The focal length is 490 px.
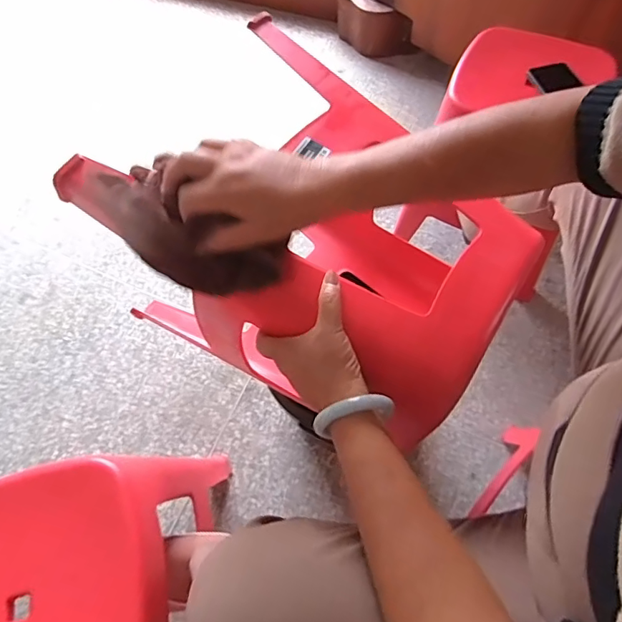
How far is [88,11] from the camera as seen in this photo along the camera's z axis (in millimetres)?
1894

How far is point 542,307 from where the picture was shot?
1.202m

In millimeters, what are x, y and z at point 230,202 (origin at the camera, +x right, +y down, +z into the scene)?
(-69, -94, 410)

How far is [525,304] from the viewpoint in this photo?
1203mm

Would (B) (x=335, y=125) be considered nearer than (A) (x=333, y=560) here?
No

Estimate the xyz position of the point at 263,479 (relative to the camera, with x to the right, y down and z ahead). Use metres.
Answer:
(-0.100, 0.340, 1.081)

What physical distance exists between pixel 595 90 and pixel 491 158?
0.087 metres

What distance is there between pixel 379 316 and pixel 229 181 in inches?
8.07

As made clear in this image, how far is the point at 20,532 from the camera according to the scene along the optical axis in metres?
0.633

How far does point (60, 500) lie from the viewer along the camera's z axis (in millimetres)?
649

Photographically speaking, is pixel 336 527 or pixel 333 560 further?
pixel 336 527

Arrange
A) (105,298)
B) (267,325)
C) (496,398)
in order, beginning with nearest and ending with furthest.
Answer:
(267,325)
(496,398)
(105,298)

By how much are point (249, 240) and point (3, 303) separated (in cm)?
113.2

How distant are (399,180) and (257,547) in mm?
315

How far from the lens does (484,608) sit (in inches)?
14.96

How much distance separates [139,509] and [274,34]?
2.115 ft

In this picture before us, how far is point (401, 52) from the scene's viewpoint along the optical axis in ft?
5.072

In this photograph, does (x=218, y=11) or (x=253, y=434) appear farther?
(x=218, y=11)

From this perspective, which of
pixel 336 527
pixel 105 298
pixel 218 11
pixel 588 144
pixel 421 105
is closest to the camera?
pixel 588 144

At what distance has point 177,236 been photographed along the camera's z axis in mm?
443

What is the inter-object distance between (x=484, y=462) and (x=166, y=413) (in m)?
0.693

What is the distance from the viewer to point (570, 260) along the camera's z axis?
2.064ft

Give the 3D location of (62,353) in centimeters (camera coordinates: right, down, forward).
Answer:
(-61.1, 9.5, 122.4)
